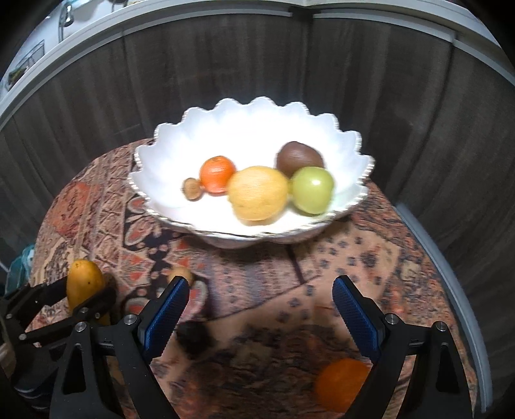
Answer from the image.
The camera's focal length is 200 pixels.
For a 10 cm opening, is the yellow lemon at (256, 190) narrow enough?
(1) No
(2) Yes
=> 2
Depth comparison between the white scalloped bowl and the green fruit at (312, 187): which is farther?
(1) the white scalloped bowl
(2) the green fruit
=> 1
Before the grasp: does the green fruit at (312, 187) fit within a 8 cm grip aperture?
(1) No
(2) Yes
=> 2
The orange at (217, 170) to the small round brown fruit at (192, 190), how far?
(1) 4 cm
(2) 6 cm
=> 1
Not the pixel distance, the real one: how far is the yellow lemon at (256, 190) from the green fruit at (312, 187)?
(1) 5 cm
(2) 10 cm
=> 1
